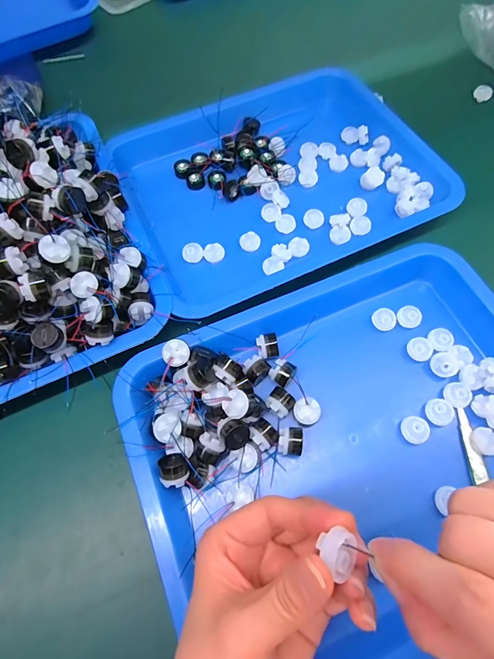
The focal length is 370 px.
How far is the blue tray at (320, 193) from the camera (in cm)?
40.3
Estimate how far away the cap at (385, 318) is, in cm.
33.5
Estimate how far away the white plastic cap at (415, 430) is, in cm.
29.4
